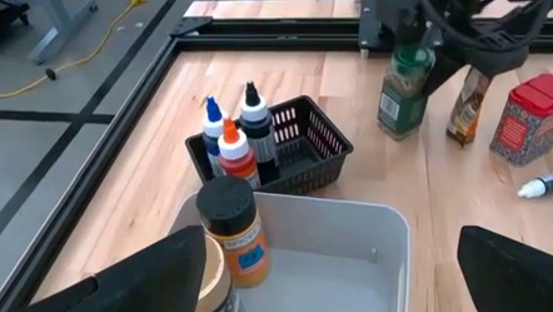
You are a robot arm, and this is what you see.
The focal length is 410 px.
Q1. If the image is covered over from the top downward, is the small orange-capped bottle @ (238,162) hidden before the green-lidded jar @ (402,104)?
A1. no

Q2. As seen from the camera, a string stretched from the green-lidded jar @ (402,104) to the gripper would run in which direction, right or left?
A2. left

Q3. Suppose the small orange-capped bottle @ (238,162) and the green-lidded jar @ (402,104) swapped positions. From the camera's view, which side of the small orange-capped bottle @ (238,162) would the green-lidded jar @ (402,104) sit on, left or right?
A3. left

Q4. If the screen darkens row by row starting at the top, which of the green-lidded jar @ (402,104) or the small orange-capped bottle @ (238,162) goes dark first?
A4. the green-lidded jar

